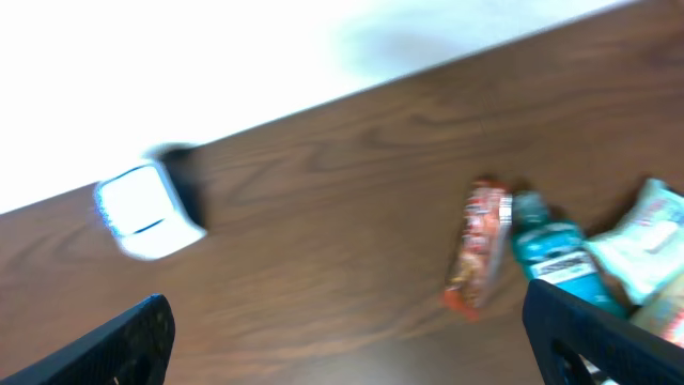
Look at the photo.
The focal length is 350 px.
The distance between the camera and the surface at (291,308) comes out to 47 centimeters.
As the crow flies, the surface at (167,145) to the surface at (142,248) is 16 centimeters.
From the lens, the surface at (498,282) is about 43 centimeters away.
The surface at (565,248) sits 39 centimeters from the camera.
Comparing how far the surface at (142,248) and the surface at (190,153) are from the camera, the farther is the surface at (190,153).
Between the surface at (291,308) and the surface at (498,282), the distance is 27 centimeters.
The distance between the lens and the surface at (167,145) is 54 centimeters.
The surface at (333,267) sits 47 centimeters from the camera.
